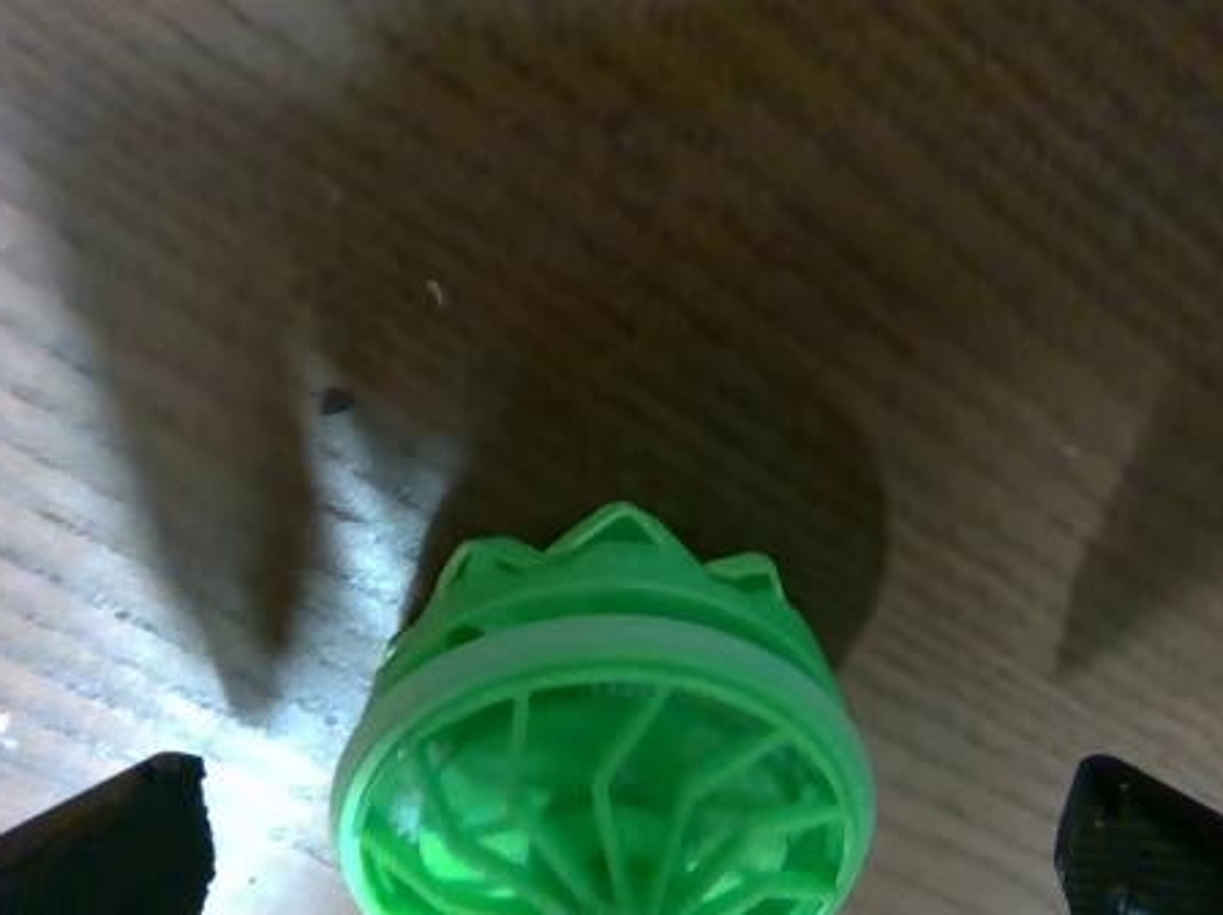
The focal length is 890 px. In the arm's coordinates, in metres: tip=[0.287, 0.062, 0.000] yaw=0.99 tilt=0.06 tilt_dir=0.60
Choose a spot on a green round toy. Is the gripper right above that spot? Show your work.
Green round toy: at (606, 788)
Spot straight below the gripper: (614, 803)
Error right in the image ≈ -0.001 m
Error up in the image ≈ 0.016 m
Image right, in the arm's axes = (cos(yaw), sin(yaw)) = (cos(0.99), sin(0.99)) = (0.549, 0.836)
Image up, in the arm's axes = (-sin(yaw), cos(yaw)) = (-0.836, 0.549)
Move = error right × image right + error up × image up = -0.001 × (0.549, 0.836) + 0.016 × (-0.836, 0.549) = (-0.014, 0.008) m
New position = tip + move = (0.287, 0.062) + (-0.014, 0.008) = (0.273, 0.070) m
Length of the move = √((-0.014)² + 0.008²) = 0.016 m
Lined up (within 0.02 m)? 0.016 < 0.02, so yes
